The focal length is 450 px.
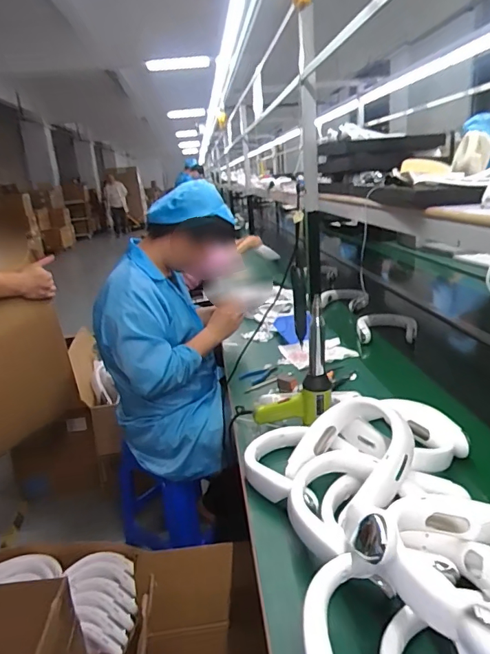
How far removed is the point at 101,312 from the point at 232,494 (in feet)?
2.704

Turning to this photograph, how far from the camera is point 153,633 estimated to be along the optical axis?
954 millimetres

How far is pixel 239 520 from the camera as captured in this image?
1.565 m

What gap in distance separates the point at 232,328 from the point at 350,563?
2.783 feet

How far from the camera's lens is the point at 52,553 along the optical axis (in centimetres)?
123.5

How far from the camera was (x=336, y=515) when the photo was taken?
2.314ft

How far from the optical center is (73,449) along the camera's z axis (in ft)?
5.618

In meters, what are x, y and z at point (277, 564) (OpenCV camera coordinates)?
(0.048, 0.353, 0.667)

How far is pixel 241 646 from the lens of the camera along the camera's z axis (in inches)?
43.44

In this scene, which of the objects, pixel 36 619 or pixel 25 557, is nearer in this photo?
pixel 36 619

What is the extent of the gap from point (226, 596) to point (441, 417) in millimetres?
588

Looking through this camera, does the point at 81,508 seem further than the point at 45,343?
Yes

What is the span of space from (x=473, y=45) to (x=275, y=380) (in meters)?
2.125

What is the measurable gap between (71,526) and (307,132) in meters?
1.670

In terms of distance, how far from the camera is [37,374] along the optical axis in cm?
129.1

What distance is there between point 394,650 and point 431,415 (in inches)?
20.80

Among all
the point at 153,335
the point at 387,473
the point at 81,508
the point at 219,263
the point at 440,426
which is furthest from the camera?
the point at 219,263

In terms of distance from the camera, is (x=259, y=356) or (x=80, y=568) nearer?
(x=80, y=568)

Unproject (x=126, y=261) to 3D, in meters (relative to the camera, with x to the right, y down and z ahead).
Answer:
(-0.307, -0.168, 1.161)

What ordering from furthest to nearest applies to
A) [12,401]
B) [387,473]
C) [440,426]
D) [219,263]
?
[219,263]
[12,401]
[440,426]
[387,473]

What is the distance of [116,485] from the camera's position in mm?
1707

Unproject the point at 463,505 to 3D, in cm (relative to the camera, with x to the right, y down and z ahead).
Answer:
(29.6, 24.2, 60.8)

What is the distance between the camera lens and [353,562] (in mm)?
546
